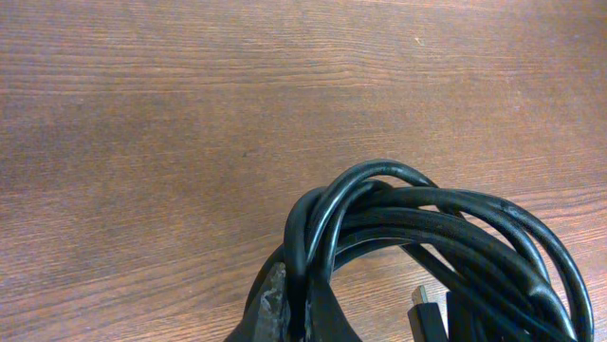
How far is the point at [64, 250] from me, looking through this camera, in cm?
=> I'd say 20.1 centimetres.
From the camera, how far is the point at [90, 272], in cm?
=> About 20.1 centimetres from the camera.
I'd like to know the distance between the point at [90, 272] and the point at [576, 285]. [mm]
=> Just about 262 millimetres.
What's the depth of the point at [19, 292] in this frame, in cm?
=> 18.9 centimetres or so.
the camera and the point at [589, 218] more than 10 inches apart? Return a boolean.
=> True
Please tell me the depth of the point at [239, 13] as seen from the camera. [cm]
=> 29.5 centimetres, roughly.
